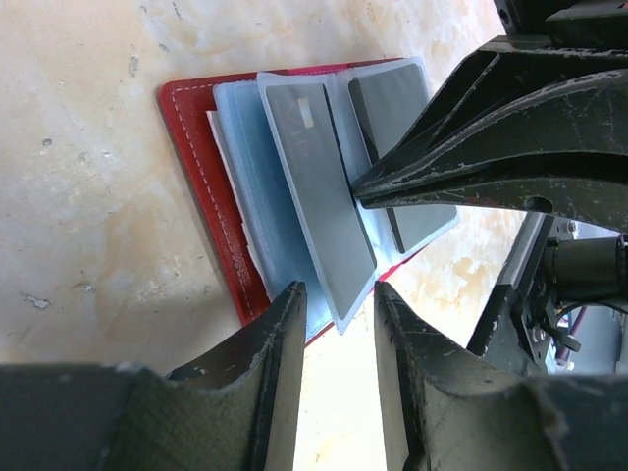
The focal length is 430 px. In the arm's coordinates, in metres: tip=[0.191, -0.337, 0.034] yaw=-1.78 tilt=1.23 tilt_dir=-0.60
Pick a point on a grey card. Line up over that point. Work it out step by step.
Grey card: pixel (298, 103)
Going straight down, the gripper lands at: (320, 291)
Error right in the image: about -0.014 m
Error up in the image: about 0.069 m
Image right, in the arm's axes = (cos(yaw), sin(yaw)) = (cos(-1.78), sin(-1.78)) = (-0.208, -0.978)
Image up, in the arm's axes = (-sin(yaw), cos(yaw)) = (0.978, -0.208)
Move = error right * image right + error up * image up = -0.014 * (-0.208, -0.978) + 0.069 * (0.978, -0.208) = (0.070, -0.001) m
New position = tip + move = (0.191, -0.337) + (0.070, -0.001) = (0.261, -0.338) m
Distance to move = sqrt(0.070^2 + (-0.001)^2) = 0.070 m
Lined up before the move (within 0.02 m)? 0.070 >= 0.02, so no
